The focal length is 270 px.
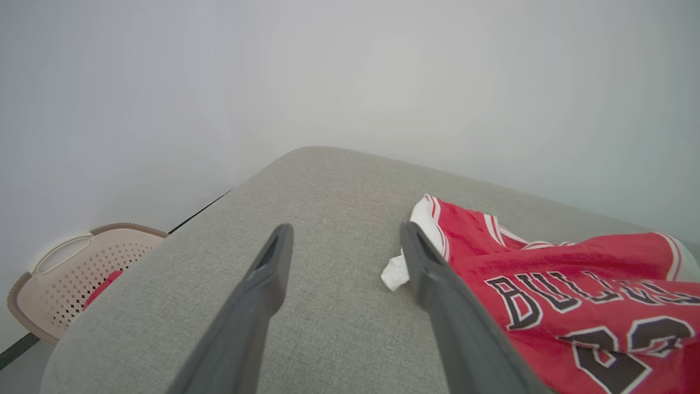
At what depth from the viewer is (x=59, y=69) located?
1.313 feet

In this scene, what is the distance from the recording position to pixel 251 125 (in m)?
0.708

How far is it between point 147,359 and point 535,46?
670 millimetres

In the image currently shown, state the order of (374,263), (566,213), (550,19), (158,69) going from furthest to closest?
1. (158,69)
2. (550,19)
3. (566,213)
4. (374,263)

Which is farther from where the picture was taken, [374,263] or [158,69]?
[158,69]

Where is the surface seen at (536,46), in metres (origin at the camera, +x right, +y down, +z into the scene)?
(0.333, -0.254, 0.462)

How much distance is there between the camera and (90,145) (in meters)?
0.477

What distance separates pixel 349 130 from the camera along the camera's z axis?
637 millimetres

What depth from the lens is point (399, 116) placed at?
58.7 cm

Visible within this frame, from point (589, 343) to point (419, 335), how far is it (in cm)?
12.9

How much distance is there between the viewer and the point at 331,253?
28.1 cm

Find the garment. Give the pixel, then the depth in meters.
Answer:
[574, 295], 0.217 meters

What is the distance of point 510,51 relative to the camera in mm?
476

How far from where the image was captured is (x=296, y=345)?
215mm

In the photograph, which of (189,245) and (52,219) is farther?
(52,219)

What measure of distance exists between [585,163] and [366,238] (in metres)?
0.550

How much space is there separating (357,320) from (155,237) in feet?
1.641

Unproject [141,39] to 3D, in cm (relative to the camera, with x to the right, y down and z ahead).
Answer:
(-40.3, -29.2, 49.9)
